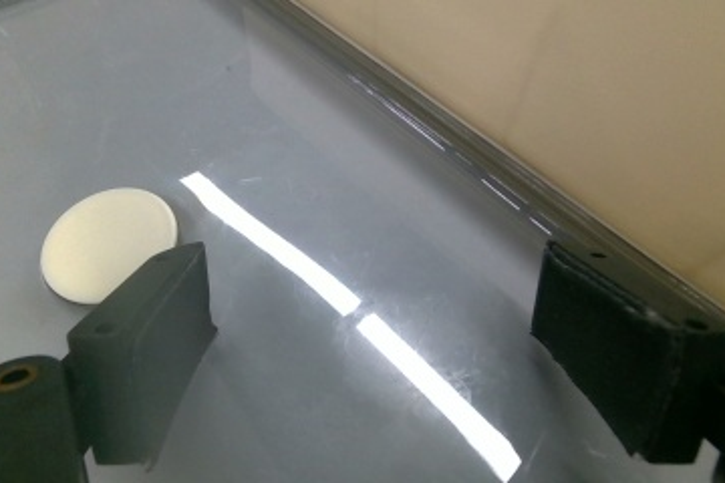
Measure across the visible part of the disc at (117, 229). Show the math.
True size ≈ 3.5 cm
Edges: (46, 283), (159, 199)
Apparent size = √((159 − 46)² + (283 − 199)²) = 141 px
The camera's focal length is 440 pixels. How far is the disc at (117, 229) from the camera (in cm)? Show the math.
Distance from the camera = focal length × true size ÷ apparent size = 440 × 3.5 ÷ 141 = 10.9 cm
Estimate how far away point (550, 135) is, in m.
0.113
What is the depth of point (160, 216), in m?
0.120
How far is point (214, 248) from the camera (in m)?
0.119
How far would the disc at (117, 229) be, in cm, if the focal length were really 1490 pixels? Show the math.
Distance from the camera = focal length × true size ÷ apparent size = 1490 × 3.5 ÷ 141 = 37.0 cm
